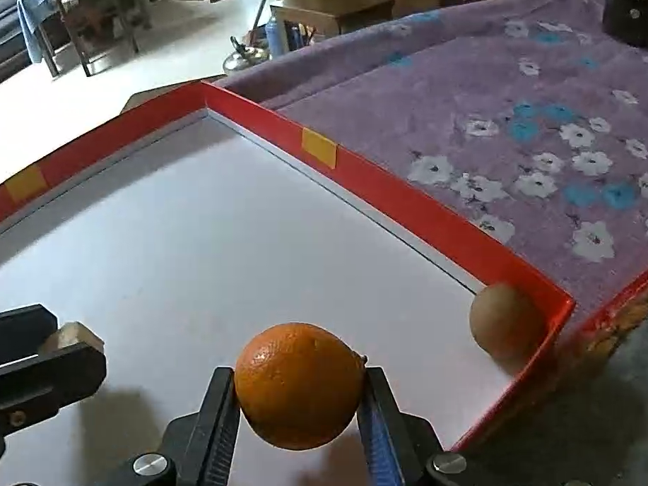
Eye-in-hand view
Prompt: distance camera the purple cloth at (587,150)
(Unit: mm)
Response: 204 mm from the camera.

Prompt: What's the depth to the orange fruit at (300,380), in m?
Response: The camera is 0.100 m from the orange fruit at (300,380).

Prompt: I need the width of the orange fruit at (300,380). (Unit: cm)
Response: roughly 3.2 cm

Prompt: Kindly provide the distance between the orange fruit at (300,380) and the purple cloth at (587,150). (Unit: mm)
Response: It's about 221 mm.

